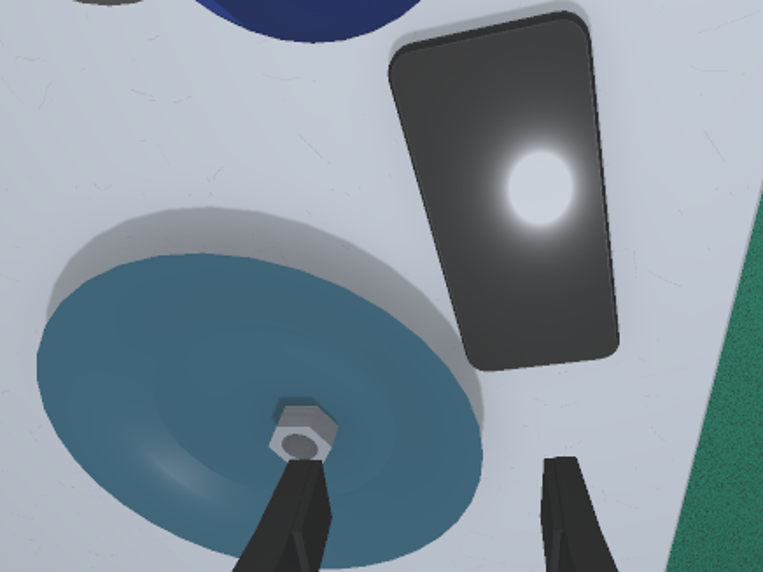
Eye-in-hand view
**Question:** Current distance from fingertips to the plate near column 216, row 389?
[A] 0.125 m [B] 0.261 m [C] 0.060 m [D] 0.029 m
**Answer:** [B] 0.261 m

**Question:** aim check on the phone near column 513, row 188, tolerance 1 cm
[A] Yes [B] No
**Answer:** [B] No

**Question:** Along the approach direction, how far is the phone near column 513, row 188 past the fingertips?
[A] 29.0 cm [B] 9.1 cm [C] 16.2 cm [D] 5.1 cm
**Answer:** [C] 16.2 cm

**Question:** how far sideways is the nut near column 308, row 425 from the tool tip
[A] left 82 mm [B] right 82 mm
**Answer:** [A] left 82 mm

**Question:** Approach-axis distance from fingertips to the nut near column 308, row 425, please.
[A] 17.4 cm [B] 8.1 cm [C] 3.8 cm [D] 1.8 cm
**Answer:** [A] 17.4 cm

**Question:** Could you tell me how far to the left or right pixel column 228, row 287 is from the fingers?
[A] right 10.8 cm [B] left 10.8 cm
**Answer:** [B] left 10.8 cm

